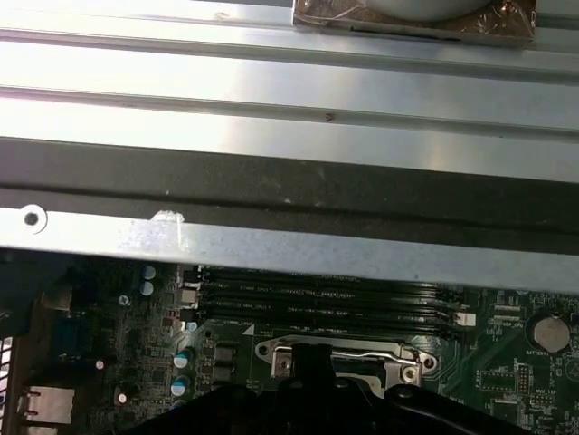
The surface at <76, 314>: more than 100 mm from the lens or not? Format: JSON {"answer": true}
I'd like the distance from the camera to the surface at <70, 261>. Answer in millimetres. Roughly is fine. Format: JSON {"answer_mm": 161}
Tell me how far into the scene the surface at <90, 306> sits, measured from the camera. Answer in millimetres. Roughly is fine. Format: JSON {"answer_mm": 205}
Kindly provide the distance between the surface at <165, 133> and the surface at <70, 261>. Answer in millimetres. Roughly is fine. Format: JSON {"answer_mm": 108}
